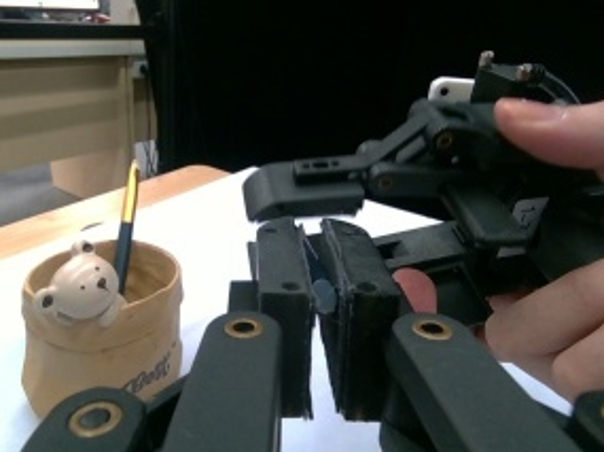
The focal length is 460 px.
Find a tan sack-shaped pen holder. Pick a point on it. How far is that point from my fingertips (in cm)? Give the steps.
Where the fingertips would meet: pixel (303, 262), depth: about 11.2 cm
Tan sack-shaped pen holder: pixel (111, 346), depth: about 21.0 cm
Ahead = object depth - fingertip depth = 21.0 - 11.2 = 9.8 cm
Right of the fingertips: about -7.9 cm
Down from the fingertips: about 4.0 cm
Straight-line distance = sqrt(ahead^2 + right^2 + down^2) = sqrt(9.8^2 + (-7.9)^2 + 4.0^2) = 13.2 cm
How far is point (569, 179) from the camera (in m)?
0.159
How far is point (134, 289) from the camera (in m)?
0.271
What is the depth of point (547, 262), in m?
0.169
